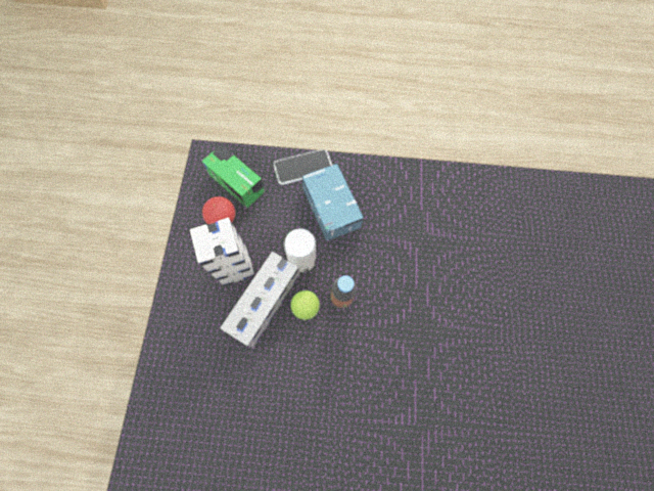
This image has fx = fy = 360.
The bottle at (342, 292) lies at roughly 73.0 cm from the camera.
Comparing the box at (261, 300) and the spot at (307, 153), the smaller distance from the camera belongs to the box at (261, 300).
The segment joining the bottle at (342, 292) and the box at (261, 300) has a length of 18.1 cm.
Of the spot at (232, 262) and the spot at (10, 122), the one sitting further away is the spot at (10, 122).
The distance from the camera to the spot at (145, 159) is 178.4 cm.
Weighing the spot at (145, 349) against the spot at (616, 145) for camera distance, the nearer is the spot at (145, 349).
